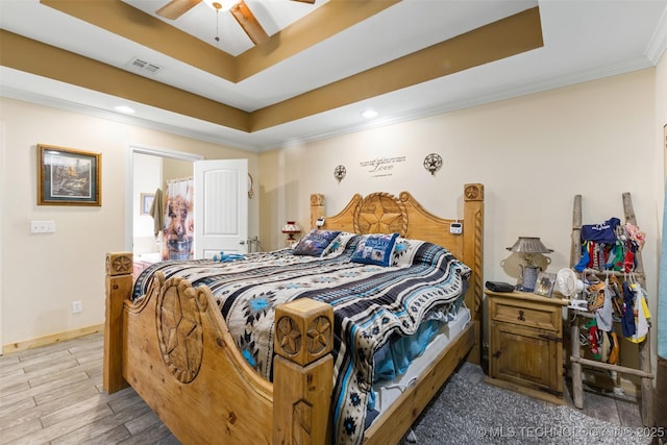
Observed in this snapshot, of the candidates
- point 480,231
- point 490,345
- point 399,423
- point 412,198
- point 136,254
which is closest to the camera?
point 399,423

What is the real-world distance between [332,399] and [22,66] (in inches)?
129

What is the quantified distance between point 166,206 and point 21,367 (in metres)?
3.44

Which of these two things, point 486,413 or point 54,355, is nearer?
point 486,413

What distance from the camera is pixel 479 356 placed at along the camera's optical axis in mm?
2523

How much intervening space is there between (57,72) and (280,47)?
1.85 meters

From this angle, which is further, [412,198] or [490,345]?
[412,198]

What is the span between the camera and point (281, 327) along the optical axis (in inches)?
35.6

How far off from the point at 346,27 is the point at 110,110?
2666 mm

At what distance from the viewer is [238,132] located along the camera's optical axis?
13.0 feet

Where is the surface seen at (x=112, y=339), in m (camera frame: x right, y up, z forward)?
(-1.47, -0.77, 1.96)

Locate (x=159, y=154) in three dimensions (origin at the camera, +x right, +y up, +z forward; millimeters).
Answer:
(-2135, 834, 3650)

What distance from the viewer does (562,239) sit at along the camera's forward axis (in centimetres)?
238

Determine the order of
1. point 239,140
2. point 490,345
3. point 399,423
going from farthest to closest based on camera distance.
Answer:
point 239,140
point 490,345
point 399,423

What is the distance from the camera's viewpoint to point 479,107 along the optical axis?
2.79 meters

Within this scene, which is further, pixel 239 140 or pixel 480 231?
pixel 239 140

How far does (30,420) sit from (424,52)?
374cm

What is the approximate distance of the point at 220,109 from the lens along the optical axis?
143 inches

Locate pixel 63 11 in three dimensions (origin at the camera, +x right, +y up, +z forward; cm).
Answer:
(-182, 142, 200)

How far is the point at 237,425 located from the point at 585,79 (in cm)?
323

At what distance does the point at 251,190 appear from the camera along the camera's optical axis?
457 centimetres

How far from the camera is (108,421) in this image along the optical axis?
1751mm

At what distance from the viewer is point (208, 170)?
3912 mm
